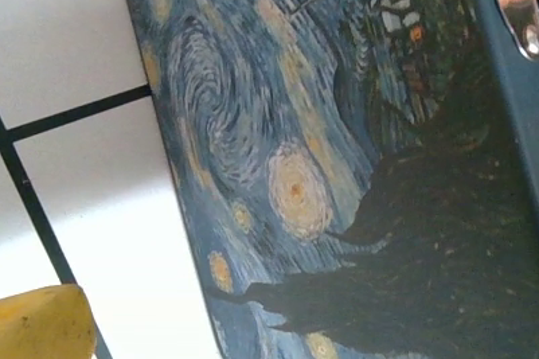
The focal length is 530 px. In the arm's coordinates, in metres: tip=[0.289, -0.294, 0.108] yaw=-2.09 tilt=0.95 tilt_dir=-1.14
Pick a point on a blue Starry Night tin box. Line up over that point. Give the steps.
Blue Starry Night tin box: pixel (323, 104)
Spot straight below the gripper: (155, 289)
Offset right in the picture ~ -0.001 m
Offset up in the picture ~ 0.040 m
Picture right, in the arm's axes = (cos(yaw), sin(yaw)) = (cos(-2.09), sin(-2.09)) = (-0.496, -0.868)
Picture up, in the arm's axes = (-sin(yaw), cos(yaw)) = (0.868, -0.496)
Move = offset right * picture right + offset up * picture up = -0.001 * (-0.496, -0.868) + 0.040 * (0.868, -0.496) = (0.035, -0.019) m
Target = tip + move = (0.289, -0.294) + (0.035, -0.019) = (0.324, -0.313) m
Distance to move = sqrt(0.035**2 + (-0.019)**2) = 0.040 m
Lined up already (within 0.02 m)? 0.040 >= 0.02, so no
